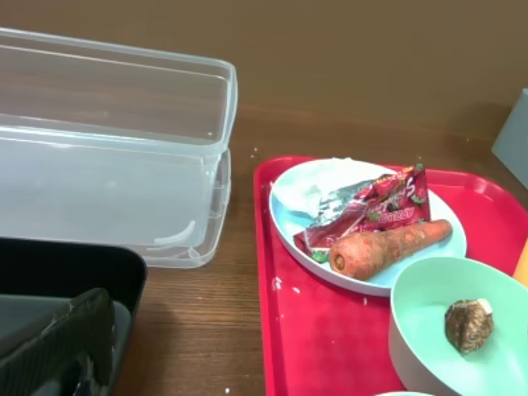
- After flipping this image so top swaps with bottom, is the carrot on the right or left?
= right
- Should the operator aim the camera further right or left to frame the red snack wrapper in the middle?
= right
